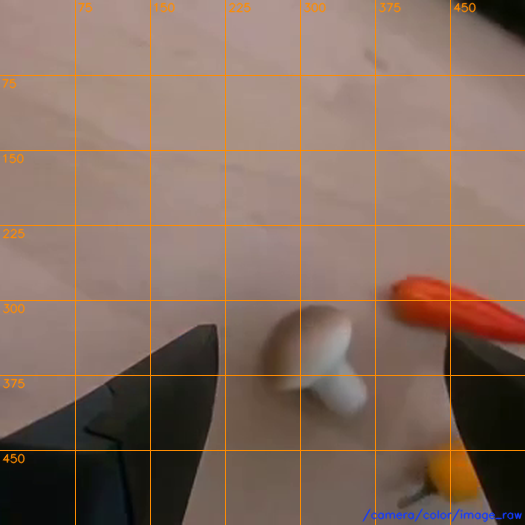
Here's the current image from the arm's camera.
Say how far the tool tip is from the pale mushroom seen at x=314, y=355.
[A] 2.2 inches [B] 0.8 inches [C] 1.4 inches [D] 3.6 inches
[C] 1.4 inches

